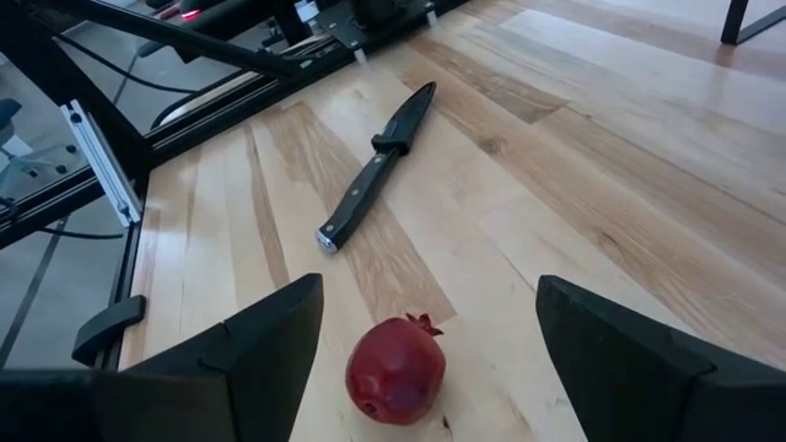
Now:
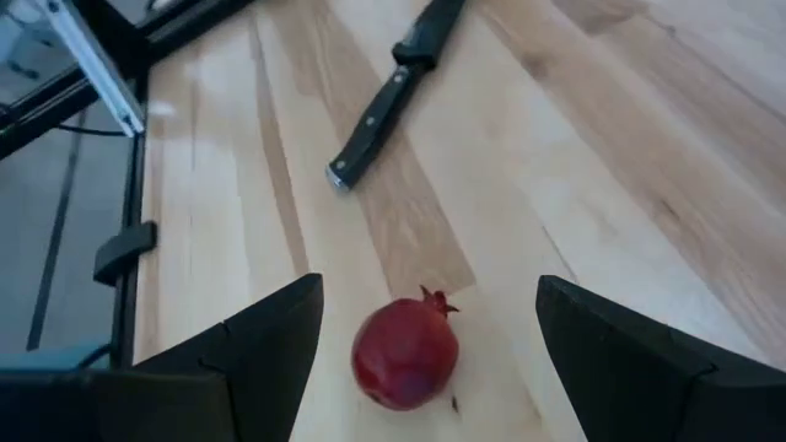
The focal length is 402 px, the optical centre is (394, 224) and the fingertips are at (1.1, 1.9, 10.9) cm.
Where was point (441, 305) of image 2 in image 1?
[427, 326]
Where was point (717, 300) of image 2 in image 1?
[660, 302]
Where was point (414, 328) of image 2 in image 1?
[404, 343]
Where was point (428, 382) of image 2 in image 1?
[419, 393]
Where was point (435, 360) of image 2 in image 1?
[425, 371]
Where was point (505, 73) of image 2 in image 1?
[465, 152]
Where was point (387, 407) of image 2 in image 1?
[380, 421]
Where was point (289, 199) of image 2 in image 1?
[280, 264]
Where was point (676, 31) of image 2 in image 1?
[592, 117]
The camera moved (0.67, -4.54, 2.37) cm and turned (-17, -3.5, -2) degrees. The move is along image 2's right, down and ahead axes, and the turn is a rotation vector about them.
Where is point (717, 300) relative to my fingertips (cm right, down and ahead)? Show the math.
Same point in image 1: (660, 302)
Lens distortion: small
Without the rotation = (660, 302) rotated by (17, 3.5, 2) degrees = (691, 192)
Disparity in y = 192 − 300 = -108 px
Pixels from centre = 192 − 224 = -32 px
Depth = (focal length × move down − pixels from centre × move ahead) / disparity = (402 × (-4.54) − (-32) × 2.37) / (-108) = (-1825.08 − (-75.84)) / (-108) = -1749.24 / (-108) = 16.2 cm
Right of the camera ≈ 13.2 cm
Down from the camera ≈ 3.1 cm
Offset = (right, down, depth) − fingertips = (13.2, 3.1, 16.2) − (1.1, 1.9, 10.9) = (12.1, 1.2, 5.3) cm
Would the fingertips close on that exact spot? no
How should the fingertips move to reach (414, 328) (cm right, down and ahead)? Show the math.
Same point in image 1: (404, 343)
Lens distortion: small
Without the rotation = (404, 343) rotated by (17, 3.5, 2) degrees = (426, 221)
Disparity in y = 221 − 328 = -107 px
Pixels from centre = 221 − 224 = -3 px
Depth = (focal length × move down − pixels from centre × move ahead) / disparity = (402 × (-4.54) − (-3) × 2.37) / (-107) = (-1825.08 − (-7.11)) / (-107) = -1817.97 / (-107) = 17.0 cm
Right of the camera = (x − centre x) × depth / focal length = (414 − 394) × 17.0 / 402 = 0.8 cm
Down from the camera = (y − centre y) × depth / focal length = (328 − 224) × 17.0 / 402 = 4.4 cm
Offset = (right, down, depth) − fingertips = (0.8, 4.4, 17.0) − (1.1, 1.9, 10.9) = (-0.3, 2.5, 6.1) cm
Would the fingertips close on that exact spot? no
